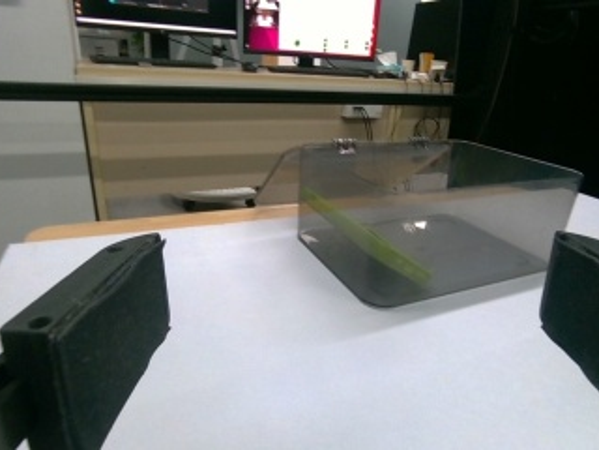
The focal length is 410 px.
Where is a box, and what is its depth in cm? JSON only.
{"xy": [431, 218], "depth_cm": 30.6}
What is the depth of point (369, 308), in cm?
32.3
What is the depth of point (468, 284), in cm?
35.4
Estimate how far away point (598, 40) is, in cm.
128.3
